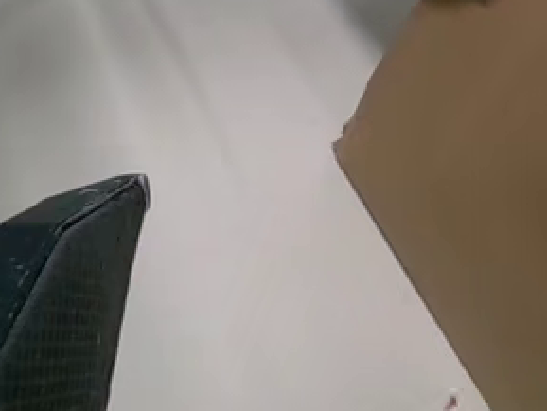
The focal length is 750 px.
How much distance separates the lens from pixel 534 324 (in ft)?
0.87

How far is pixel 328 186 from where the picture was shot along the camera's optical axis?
346mm

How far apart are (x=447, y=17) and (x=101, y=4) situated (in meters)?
0.21

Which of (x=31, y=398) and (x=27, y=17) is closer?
(x=31, y=398)

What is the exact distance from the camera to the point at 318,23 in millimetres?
390

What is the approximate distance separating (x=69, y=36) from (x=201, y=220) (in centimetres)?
12.8

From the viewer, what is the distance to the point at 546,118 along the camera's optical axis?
8.98 inches

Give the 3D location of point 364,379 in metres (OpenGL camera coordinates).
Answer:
(0.037, -0.068, -0.303)

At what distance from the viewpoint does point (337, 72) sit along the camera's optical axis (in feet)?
1.23

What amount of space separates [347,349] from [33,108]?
187 mm

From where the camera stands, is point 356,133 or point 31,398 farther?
point 356,133

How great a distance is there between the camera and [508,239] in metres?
0.26

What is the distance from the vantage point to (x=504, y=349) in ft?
0.92

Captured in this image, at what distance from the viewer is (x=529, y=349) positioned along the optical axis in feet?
0.89

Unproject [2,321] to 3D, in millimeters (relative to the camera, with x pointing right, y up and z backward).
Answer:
(-23, -10, -67)

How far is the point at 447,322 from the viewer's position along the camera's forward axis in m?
0.31

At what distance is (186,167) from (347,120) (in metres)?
0.08

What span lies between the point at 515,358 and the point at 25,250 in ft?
0.78

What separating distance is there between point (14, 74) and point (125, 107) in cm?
6.0

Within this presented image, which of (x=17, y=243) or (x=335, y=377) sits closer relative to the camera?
(x=17, y=243)

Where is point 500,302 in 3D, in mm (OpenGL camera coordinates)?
(84, -36, -277)
